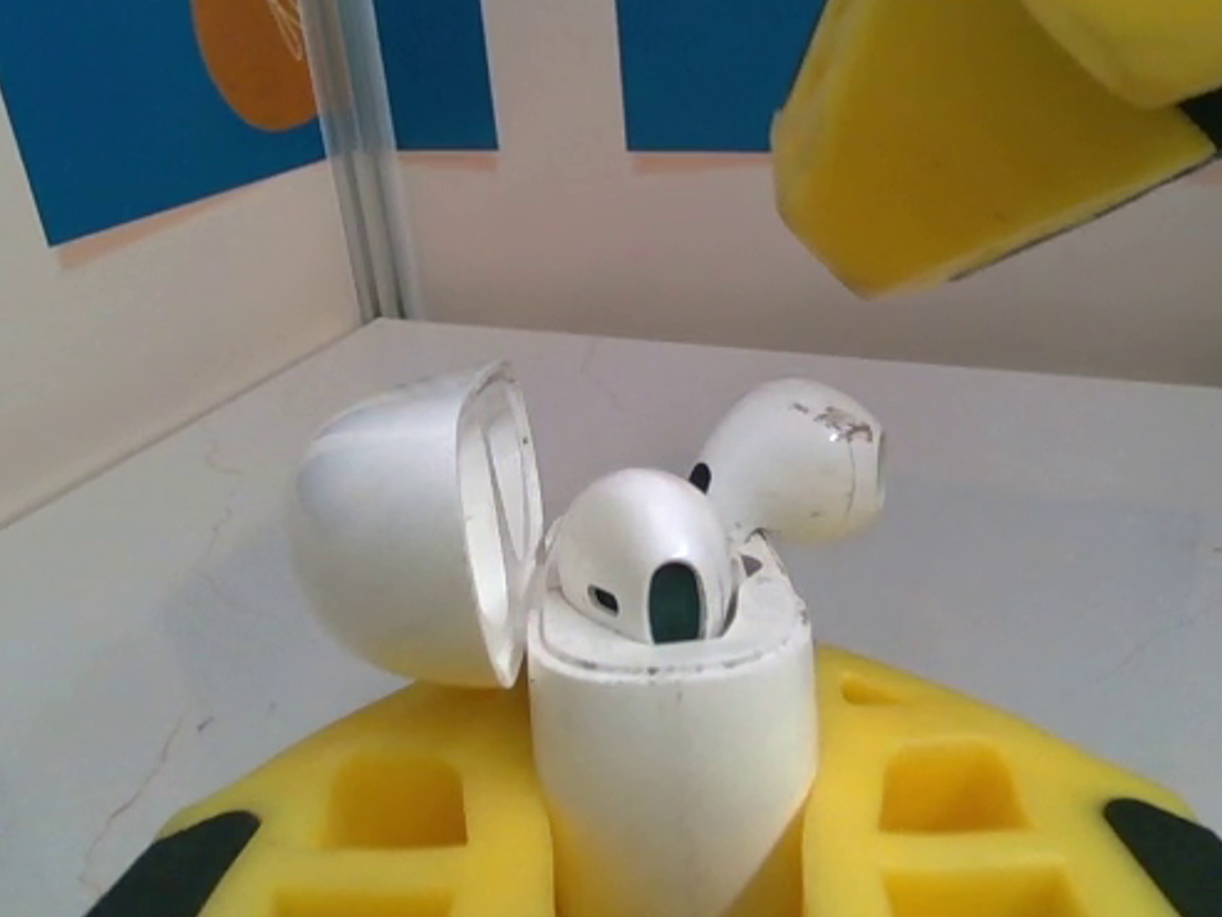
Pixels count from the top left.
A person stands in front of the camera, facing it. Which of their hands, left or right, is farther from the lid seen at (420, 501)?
Left
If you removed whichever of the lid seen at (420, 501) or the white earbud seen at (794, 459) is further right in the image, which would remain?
The lid
